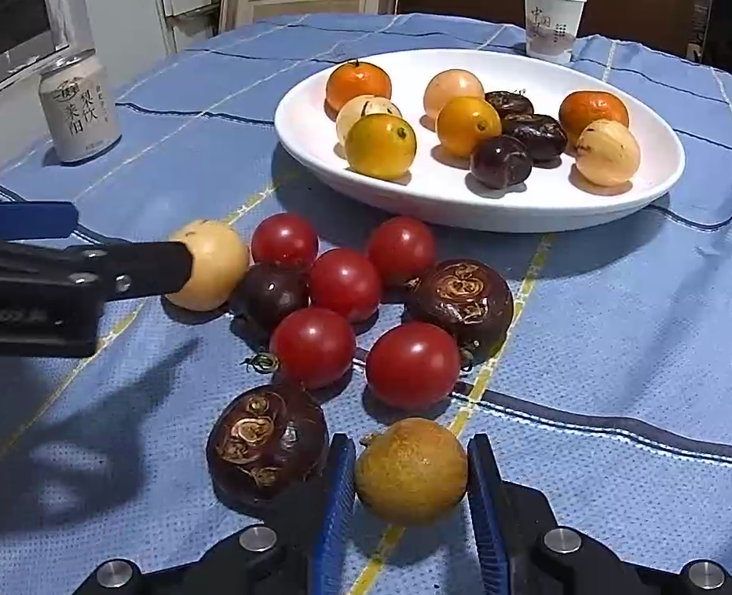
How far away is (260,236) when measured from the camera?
21.2 centimetres

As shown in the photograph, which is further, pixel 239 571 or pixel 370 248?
pixel 370 248

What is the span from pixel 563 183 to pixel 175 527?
0.842ft

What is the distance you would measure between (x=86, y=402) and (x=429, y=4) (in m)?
1.417

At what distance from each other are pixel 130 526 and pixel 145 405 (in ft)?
0.168

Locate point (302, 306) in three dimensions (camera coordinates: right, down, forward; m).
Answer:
(-0.025, 0.004, 0.187)

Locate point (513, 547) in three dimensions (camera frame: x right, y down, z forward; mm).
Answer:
(25, 43, 73)

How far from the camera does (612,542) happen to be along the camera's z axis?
12.1cm

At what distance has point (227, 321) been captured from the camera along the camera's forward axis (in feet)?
0.675

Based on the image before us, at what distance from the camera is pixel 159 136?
37.6 centimetres

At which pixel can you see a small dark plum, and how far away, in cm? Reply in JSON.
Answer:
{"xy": [272, 292], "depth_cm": 18.5}

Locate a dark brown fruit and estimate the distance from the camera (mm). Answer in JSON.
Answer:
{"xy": [266, 444], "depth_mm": 136}

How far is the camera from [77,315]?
4.16 inches

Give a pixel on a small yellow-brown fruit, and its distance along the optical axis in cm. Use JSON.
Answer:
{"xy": [411, 481], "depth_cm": 10.6}

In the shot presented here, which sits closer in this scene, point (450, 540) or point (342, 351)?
point (450, 540)

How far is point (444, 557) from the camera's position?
4.94 inches

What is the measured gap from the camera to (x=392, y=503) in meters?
0.107

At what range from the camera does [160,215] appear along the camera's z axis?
0.275 m

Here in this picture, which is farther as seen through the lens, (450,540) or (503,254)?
(503,254)

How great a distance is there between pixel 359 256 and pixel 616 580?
154 millimetres
